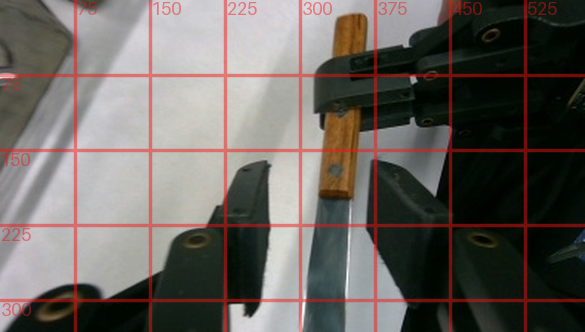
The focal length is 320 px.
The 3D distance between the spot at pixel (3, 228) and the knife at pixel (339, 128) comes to 7.3 inches.
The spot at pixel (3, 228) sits 6.7 inches from the camera.
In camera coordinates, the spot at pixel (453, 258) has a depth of 2.7 inches.
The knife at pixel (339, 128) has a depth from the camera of 5.0 inches.
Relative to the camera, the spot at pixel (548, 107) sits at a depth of 5.1 inches.
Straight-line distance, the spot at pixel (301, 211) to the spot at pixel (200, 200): 2.3 inches.
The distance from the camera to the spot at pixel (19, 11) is 6.0 inches.
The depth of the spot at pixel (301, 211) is 7.4 inches.
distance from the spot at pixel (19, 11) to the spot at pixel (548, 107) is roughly 9.5 inches
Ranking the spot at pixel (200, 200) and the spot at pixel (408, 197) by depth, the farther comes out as the spot at pixel (200, 200).
